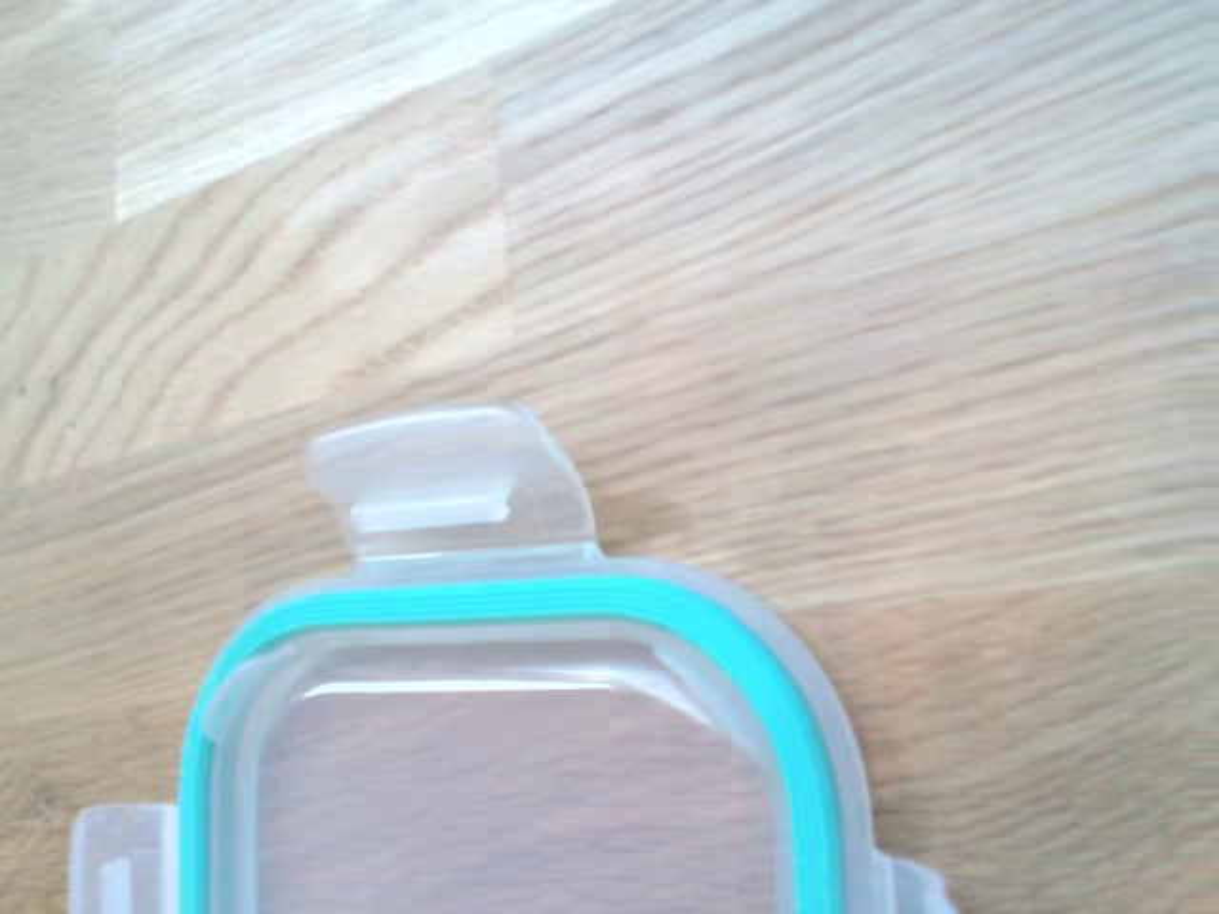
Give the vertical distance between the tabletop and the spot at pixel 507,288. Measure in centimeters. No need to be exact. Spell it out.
zero centimetres
